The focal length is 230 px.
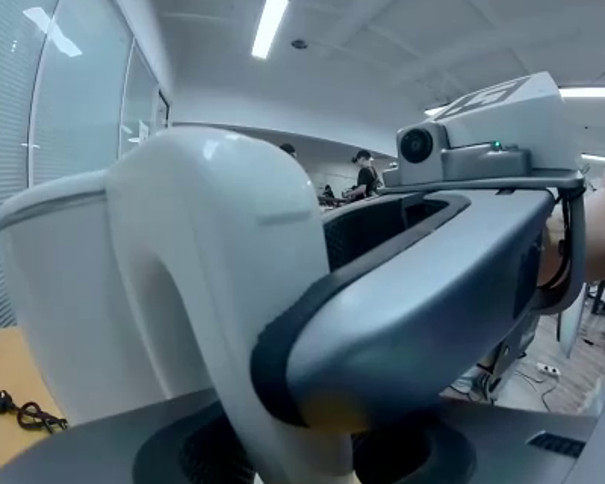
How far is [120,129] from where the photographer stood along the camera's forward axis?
1501 mm

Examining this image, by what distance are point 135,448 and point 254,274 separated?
0.186ft

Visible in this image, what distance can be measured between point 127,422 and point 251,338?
0.160ft

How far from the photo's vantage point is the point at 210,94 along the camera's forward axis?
3.07 m

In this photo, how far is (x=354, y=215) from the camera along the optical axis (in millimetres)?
123

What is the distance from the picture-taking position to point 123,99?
1440 millimetres

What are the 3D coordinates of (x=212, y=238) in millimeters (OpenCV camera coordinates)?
(-21, -1, 50)

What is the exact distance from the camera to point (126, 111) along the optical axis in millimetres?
1556

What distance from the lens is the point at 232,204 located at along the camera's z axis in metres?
0.05

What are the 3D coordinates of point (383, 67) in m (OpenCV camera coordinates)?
(1.374, -3.019, 3.374)

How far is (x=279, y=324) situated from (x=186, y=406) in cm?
4.7

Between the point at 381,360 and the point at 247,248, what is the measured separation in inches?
1.42

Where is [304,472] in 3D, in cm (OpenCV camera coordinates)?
(0.1, 7.5, 5.3)

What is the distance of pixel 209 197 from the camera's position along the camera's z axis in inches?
1.95

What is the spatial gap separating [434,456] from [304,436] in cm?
3.6

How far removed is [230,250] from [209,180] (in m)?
0.02

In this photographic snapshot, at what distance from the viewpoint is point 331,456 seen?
55 millimetres

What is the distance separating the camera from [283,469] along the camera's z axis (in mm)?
52
